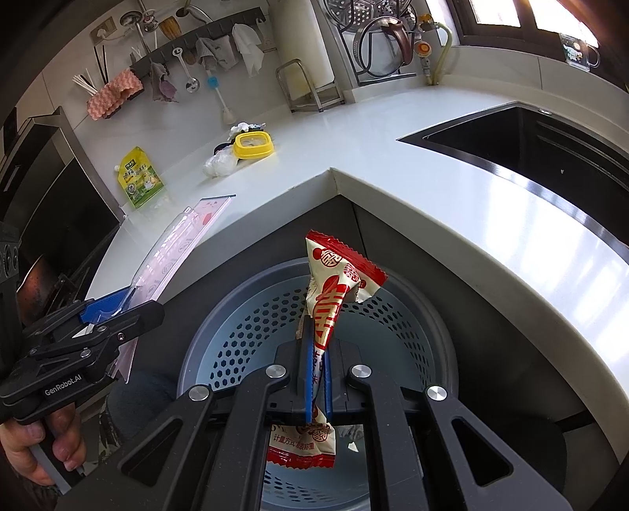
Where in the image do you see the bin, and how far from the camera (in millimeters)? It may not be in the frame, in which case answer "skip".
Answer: (401,334), 249 millimetres
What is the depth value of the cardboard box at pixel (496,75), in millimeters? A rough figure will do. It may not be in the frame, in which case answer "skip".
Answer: skip
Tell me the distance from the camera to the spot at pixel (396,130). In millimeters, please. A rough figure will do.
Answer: 286
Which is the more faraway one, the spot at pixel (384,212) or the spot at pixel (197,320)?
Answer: spot at pixel (197,320)
